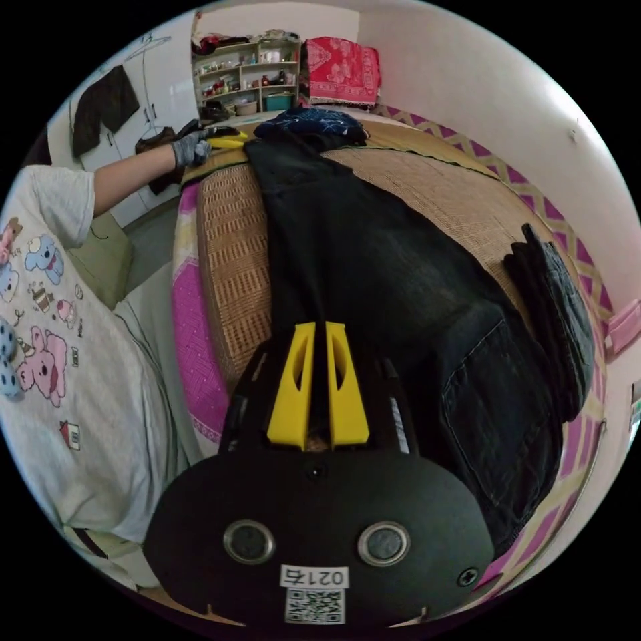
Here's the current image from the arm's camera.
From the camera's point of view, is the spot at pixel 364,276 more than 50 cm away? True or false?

false

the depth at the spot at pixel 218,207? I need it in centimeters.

Roughly 30.4 cm from the viewpoint.

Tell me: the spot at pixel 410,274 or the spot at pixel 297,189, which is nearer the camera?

the spot at pixel 410,274

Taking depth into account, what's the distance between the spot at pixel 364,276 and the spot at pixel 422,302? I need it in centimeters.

Best guess: 7.9 cm.

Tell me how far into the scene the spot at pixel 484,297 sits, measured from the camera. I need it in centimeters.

22.7 cm.

